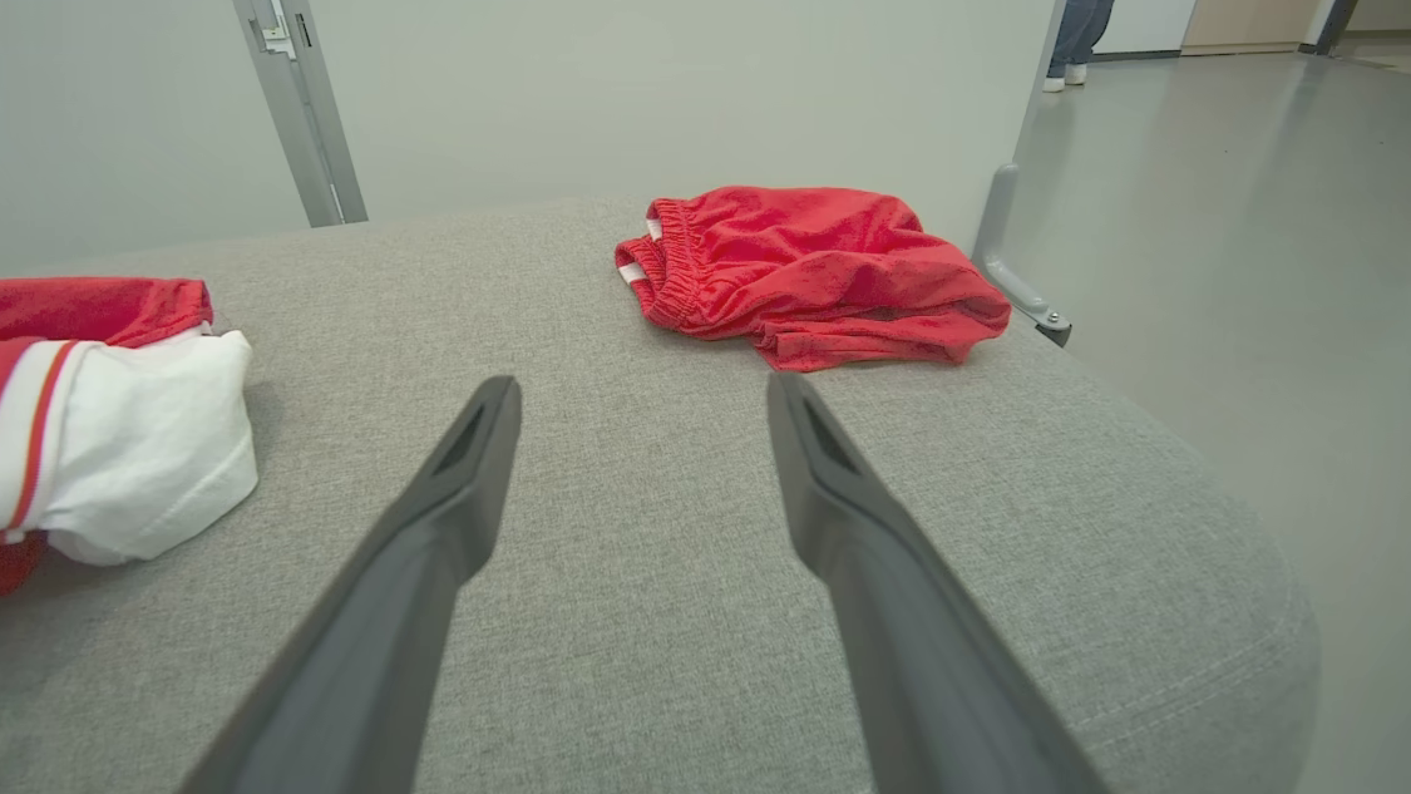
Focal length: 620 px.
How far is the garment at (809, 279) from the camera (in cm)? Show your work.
True size: about 19.3 cm
Edge pixels: (622, 276), (986, 282)
Size in pixels = sqrt((986 - 622)^2 + (282 - 276)^2) = 364 px
Depth = focal length * true size / size in pixels = 620 * 19.3 / 364 = 32.9 cm
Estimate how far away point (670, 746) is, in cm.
17.9
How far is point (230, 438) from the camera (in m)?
0.241
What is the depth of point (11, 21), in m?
0.569
